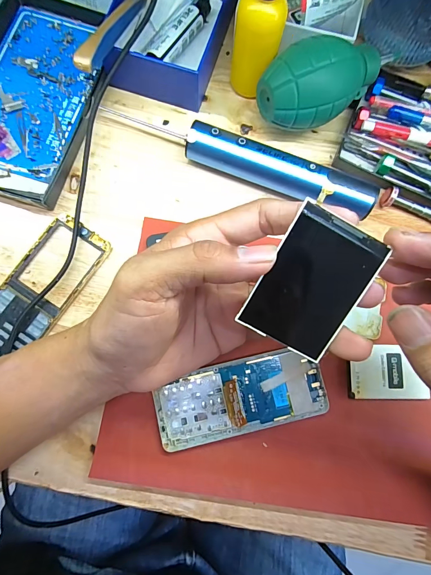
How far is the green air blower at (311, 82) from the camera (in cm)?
24.6
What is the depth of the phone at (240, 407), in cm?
22.6
